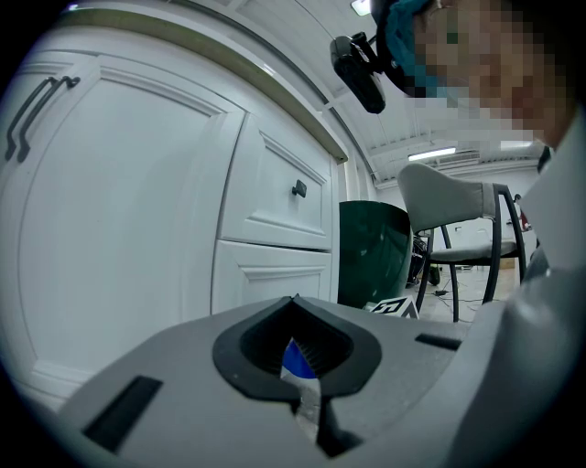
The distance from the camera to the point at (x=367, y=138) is 255.1 centimetres.
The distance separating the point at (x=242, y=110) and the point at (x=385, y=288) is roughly 96.6 centimetres.
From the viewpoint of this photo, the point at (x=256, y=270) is 19.6 centimetres away.
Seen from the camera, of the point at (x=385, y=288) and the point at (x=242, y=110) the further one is the point at (x=385, y=288).
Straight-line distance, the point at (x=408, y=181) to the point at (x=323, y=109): 234.0 centimetres.
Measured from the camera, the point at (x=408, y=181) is 48.4 centimetres away.
